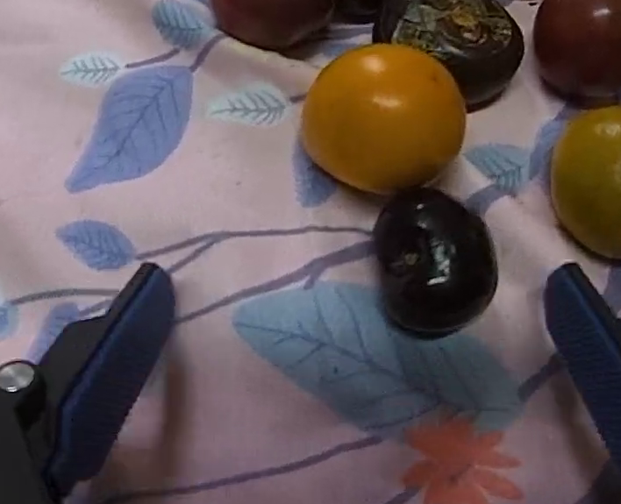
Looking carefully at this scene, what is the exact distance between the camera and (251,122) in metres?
0.151

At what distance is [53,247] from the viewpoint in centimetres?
13.5

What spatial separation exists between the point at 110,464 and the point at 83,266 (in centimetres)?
5.2

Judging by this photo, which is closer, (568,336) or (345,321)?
(568,336)

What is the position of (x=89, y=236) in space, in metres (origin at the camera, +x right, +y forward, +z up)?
(-0.059, 0.137, 0.002)

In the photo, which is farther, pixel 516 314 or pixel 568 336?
pixel 516 314

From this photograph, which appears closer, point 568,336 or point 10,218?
point 568,336

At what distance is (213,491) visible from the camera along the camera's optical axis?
0.111 metres

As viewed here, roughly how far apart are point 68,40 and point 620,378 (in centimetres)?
18.5

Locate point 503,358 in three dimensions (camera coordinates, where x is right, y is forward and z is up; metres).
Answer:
(0.046, 0.124, -0.028)

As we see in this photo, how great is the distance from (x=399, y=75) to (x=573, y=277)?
0.060 meters

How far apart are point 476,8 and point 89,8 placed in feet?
0.442

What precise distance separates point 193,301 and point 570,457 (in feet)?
0.320

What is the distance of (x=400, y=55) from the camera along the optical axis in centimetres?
12.0

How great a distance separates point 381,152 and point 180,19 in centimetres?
8.4

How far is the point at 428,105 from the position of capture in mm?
117

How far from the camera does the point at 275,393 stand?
0.122 meters

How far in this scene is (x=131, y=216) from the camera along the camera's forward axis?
13.9 cm

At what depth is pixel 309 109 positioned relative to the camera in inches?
5.04

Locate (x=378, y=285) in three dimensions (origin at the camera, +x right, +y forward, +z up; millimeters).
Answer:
(16, 132, -8)

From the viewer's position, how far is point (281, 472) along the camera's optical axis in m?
0.113
